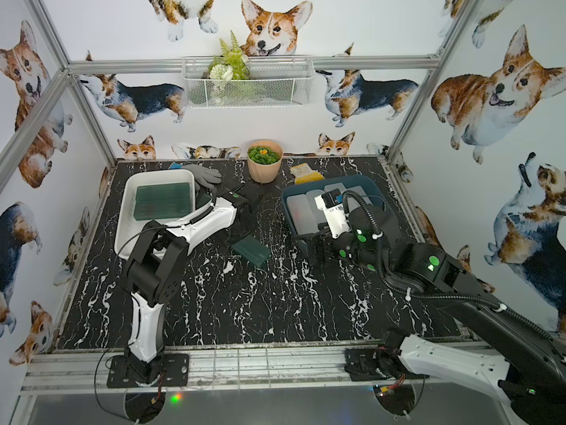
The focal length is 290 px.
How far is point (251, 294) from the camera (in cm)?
88.1
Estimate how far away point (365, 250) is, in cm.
50.5
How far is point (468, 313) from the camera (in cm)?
43.5
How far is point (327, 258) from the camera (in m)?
0.590
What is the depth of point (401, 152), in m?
1.226
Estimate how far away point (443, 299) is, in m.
0.446
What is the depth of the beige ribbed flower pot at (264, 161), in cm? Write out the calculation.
Physical span ≈ 12.5 cm
Endpoints: (247, 161), (281, 161)
Span in pixels = 281 − 247 = 34 px
Depth = focal length × physical span / span in pixels = 290 × 12.5 / 34 = 106.6 cm
